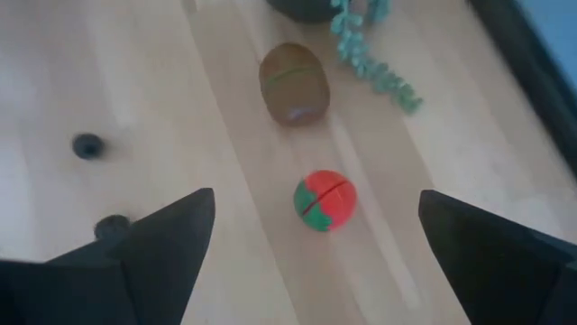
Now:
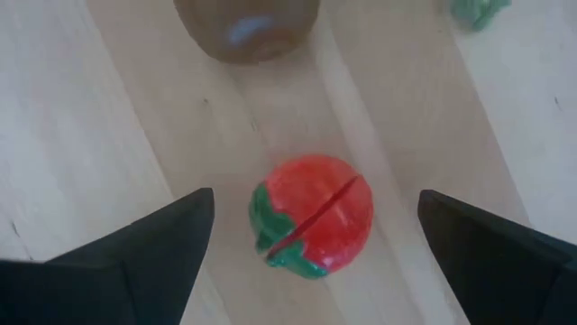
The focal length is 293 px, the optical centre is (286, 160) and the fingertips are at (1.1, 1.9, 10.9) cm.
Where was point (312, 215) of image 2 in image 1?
[324, 192]
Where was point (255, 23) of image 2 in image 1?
[302, 110]
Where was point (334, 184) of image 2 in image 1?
[334, 180]
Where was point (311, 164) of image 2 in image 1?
[323, 173]
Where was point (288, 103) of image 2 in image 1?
[314, 147]
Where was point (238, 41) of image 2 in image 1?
[294, 117]
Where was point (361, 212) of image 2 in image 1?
[349, 196]
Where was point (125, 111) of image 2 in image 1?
[228, 148]
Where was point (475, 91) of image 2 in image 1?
[414, 144]
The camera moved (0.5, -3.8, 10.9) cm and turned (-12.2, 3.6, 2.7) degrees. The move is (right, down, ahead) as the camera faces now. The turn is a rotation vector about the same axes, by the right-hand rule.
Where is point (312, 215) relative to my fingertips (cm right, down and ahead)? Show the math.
Match in image 1: (324, 192)
Lens distortion: small
Without the rotation = (324, 192) rotated by (12.2, -3.6, -2.7) degrees = (305, 128)
Shift in y = 128 - 215 = -87 px
Pixels from centre = 128 - 160 = -32 px
Depth = (focal length * move down - pixels from centre * move ahead) / shift = (293 * (-3.8) - (-32) * 10.9) / (-87) = (-1113.4 - (-348.8)) / (-87) = -764.6 / (-87) = 8.8 cm
Right of the camera = (x - centre x) * depth / focal length = (312 - 286) * 8.8 / 293 = 0.8 cm
Down from the camera = (y - centre y) * depth / focal length = (215 - 160) * 8.8 / 293 = 1.7 cm
From the fingertips = (right, down, depth) - fingertips = (0.8, 1.7, 8.8) - (1.1, 1.9, 10.9) = (-0.3, -0.2, -2.1) cm
Would the fingertips close on that exact spot? yes
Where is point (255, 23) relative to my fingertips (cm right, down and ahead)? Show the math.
Match in image 1: (302, 110)
Lens distortion: small
Without the rotation = (302, 110) rotated by (12.2, -3.6, -2.7) degrees = (280, 42)
Shift in x = 280 - 255 = 25 px
Pixels from centre = 280 - 286 = -6 px
Depth = (focal length * move right - pixels from centre * move ahead) / shift = (293 * 0.5 - (-6) * 10.9) / 25 = (146.5 - (-65.4)) / 25 = 211.9 / 25 = 8.5 cm
Right of the camera = (x - centre x) * depth / focal length = (255 - 286) * 8.5 / 293 = -0.9 cm
Down from the camera = (y - centre y) * depth / focal length = (23 - 160) * 8.5 / 293 = -4.0 cm
From the fingertips = (right, down, depth) - fingertips = (-0.9, -4.0, 8.5) - (1.1, 1.9, 10.9) = (-2.0, -5.9, -2.4) cm
Would the fingertips close on that exact spot? no
